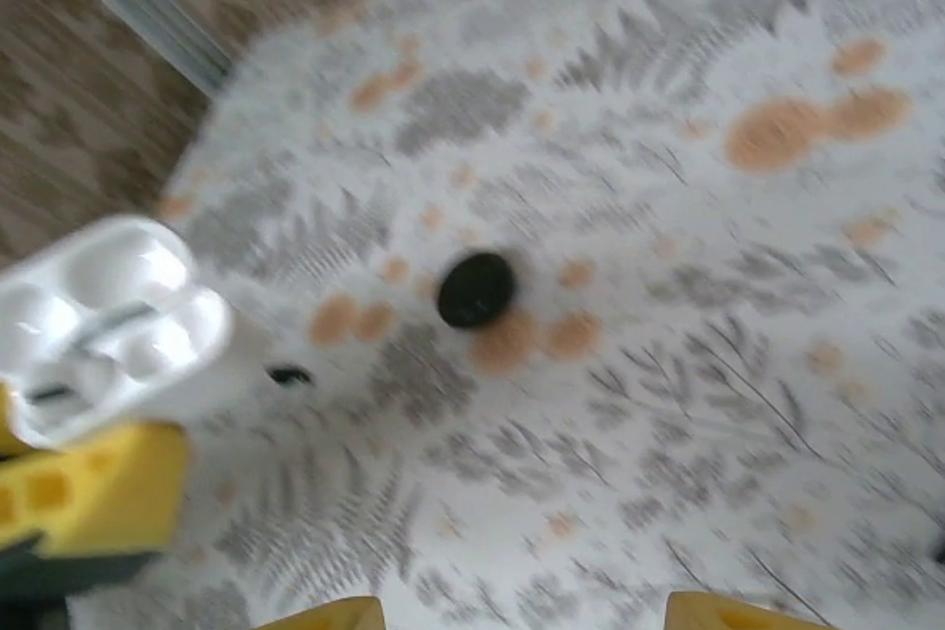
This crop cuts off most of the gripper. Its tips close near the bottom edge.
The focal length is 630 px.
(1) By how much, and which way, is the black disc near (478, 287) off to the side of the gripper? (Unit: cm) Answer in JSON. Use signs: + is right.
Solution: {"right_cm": -2.1}
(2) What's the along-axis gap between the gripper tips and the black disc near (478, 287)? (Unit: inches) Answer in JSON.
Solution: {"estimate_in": 10.4}
